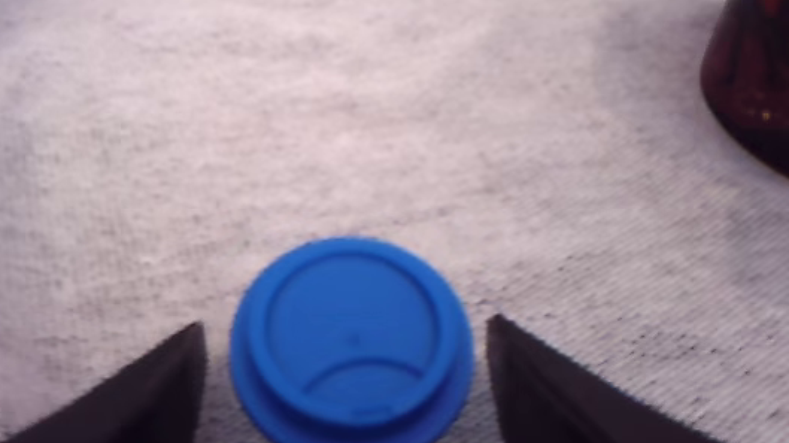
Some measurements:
Prompt: Find the true width of the blue coffee capsule seen at <352, 358>. [millimeters] Write numbers in words.
Response: Thirty-four millimetres

Prompt: how far away is the blue coffee capsule seen at <352, 358> from the red coffee cup seen at <752, 57>
[millimeters] Write numbers in words.
Response: One hundred thirty-one millimetres

